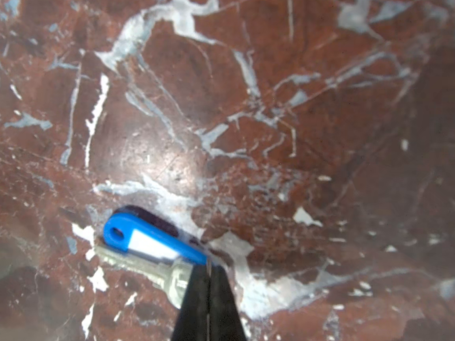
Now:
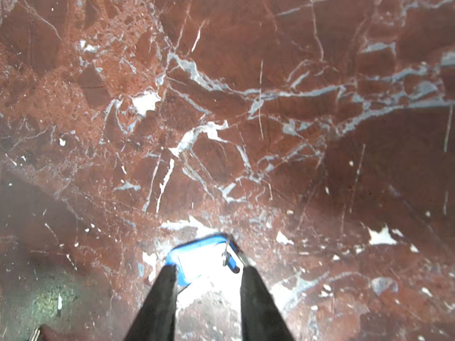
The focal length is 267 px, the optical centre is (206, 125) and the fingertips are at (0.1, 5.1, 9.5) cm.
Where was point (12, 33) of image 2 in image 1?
out of view
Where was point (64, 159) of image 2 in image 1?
out of view
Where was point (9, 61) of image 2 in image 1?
out of view
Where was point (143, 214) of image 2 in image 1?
[64, 168]
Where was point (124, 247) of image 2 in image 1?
[41, 214]
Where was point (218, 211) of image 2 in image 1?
[195, 170]
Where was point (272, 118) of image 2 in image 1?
out of view
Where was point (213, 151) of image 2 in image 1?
[186, 61]
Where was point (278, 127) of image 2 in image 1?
[329, 14]
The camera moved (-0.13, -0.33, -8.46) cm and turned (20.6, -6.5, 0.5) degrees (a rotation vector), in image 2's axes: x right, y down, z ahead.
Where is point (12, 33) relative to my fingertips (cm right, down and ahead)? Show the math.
In image 1: out of view, so can't triangulate
Depth ≈ 23.0 cm
Right of the camera ≈ -16.7 cm
Down from the camera ≈ -7.4 cm
Offset = (right, down, depth) - fingertips = (-16.7, -7.4, 23.0) - (0.1, 5.1, 9.5) = (-16.8, -12.5, 13.5) cm
Between the fingers? no
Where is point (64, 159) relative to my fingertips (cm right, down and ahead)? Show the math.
In image 1: out of view, so can't triangulate
Depth ≈ 20.7 cm
Right of the camera = (x - centre x) · depth / focal length = (64 - 206) · 20.7 / 267 = -11.0 cm
Down from the camera = (y - centre y) · depth / focal length = (159 - 125) · 20.7 / 267 = 2.6 cm
Offset = (right, down, depth) - fingertips = (-11.0, 2.6, 20.7) - (0.1, 5.1, 9.5) = (-11.1, -2.5, 11.2) cm
Between the fingers? no
